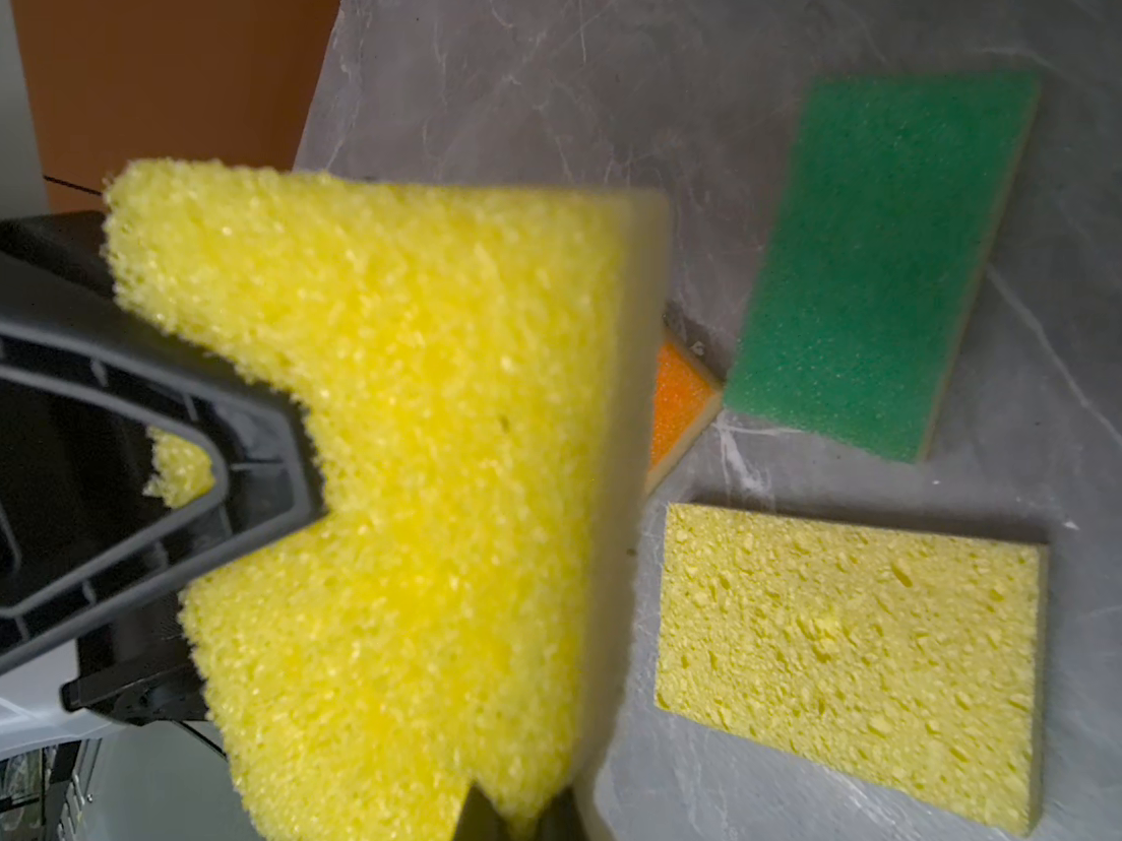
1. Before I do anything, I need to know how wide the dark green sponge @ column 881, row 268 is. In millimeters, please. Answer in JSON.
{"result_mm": 68}
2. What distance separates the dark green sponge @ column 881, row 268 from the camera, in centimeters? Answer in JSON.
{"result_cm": 22.6}
